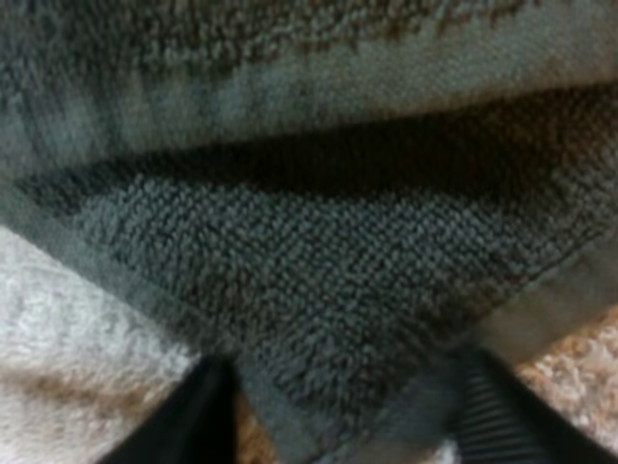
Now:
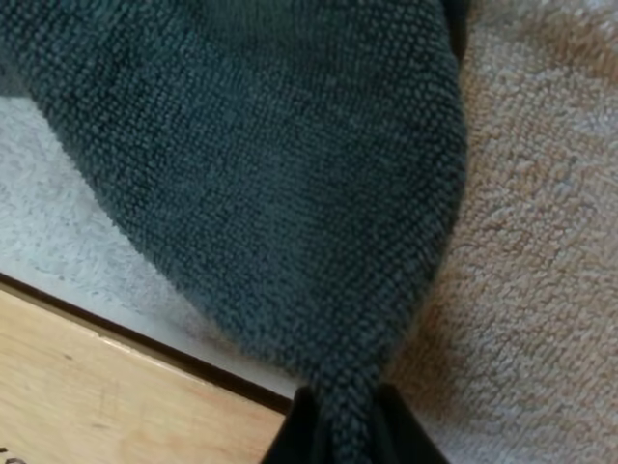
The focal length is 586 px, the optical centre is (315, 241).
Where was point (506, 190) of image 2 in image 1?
out of view
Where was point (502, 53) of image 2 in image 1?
out of view
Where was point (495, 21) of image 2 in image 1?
out of view
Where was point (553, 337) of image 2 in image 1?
out of view
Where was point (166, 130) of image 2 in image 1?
out of view
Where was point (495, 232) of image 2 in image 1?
out of view
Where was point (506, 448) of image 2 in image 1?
out of view
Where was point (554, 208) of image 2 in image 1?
out of view
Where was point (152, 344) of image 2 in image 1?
out of view
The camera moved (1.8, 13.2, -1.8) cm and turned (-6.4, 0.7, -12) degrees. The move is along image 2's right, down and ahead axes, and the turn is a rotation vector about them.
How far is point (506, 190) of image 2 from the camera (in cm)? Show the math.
Same point in image 1: out of view, so can't triangulate
Depth ≈ 15.4 cm
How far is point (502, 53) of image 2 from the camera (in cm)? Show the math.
Same point in image 1: out of view, so can't triangulate
Depth ≈ 14.5 cm
